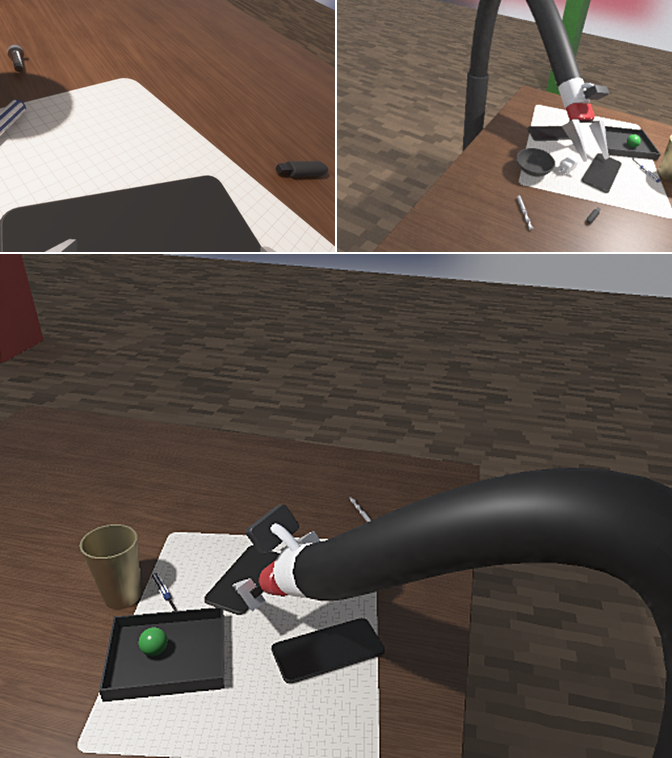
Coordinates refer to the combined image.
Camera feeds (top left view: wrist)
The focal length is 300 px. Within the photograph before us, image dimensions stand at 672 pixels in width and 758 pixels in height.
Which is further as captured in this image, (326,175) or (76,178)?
(326,175)

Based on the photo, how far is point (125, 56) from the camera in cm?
37.5

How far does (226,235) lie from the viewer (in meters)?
0.200

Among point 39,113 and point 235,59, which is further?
point 235,59

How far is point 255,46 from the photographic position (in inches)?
20.36

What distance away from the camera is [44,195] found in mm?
198

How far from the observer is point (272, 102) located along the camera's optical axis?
0.376 metres

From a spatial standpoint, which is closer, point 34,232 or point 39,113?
point 34,232

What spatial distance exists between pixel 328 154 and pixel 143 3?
405mm

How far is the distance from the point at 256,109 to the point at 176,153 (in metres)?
0.143

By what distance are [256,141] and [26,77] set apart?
0.781 ft

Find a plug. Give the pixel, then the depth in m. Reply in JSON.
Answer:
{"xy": [302, 169], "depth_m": 0.271}

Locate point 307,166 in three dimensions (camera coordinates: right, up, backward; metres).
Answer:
(0.129, -0.037, -0.275)

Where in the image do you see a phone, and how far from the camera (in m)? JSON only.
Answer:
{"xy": [134, 221], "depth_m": 0.191}

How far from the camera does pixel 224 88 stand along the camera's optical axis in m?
0.374

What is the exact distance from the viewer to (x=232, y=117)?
1.078 feet

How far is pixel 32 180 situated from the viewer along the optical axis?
205 millimetres

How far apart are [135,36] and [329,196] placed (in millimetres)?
312

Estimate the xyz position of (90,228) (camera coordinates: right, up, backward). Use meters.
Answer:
(-0.046, -0.062, -0.180)

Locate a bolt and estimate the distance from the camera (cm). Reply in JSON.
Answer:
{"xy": [16, 56], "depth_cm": 29.6}
